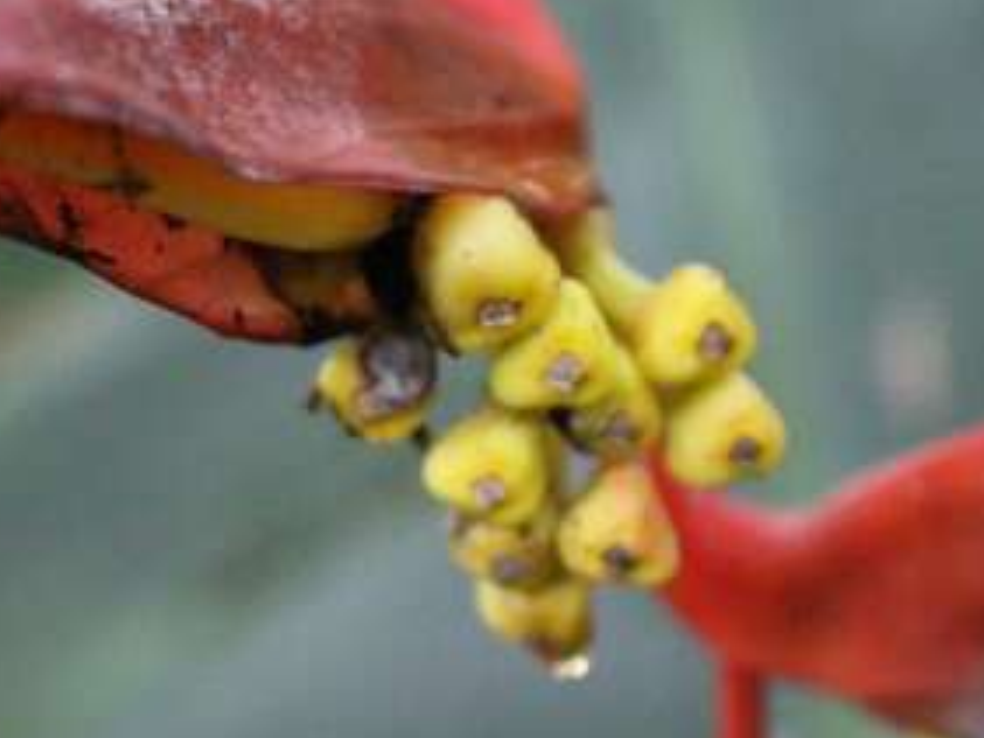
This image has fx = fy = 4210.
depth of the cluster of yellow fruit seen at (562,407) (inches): 12.4
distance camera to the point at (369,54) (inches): 12.0
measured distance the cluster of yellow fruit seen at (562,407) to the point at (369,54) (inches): 1.2
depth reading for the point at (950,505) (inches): 13.3
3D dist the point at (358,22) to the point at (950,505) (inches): 2.6
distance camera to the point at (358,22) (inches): 12.0
